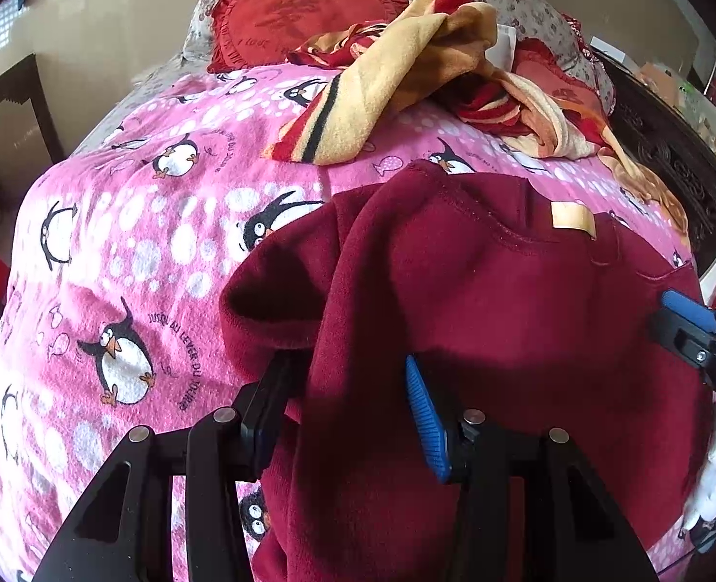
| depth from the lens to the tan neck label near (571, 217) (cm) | 16 |
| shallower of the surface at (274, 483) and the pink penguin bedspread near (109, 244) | surface at (274, 483) |
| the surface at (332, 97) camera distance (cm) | 16 |
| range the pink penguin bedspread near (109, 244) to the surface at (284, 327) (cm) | 13 |
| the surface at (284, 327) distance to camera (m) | 0.11 |
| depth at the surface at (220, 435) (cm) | 7 |
